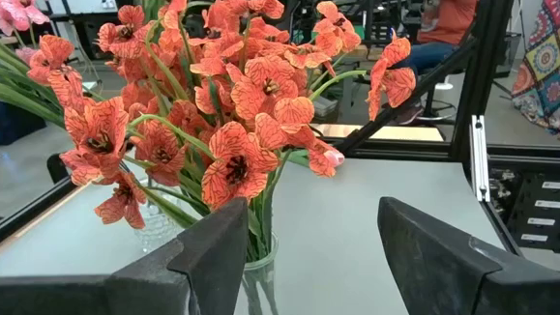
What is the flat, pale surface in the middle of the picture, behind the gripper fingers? A tabletop
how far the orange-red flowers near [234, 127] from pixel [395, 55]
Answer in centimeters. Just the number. 7.1
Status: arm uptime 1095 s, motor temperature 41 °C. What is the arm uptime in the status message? 1095 s
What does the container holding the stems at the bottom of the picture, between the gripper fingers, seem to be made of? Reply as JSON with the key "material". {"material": "clear glass or plastic"}
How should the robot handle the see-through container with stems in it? Grip it gently around its sides and keep it upright so it doesn't tip over or crush the stems.
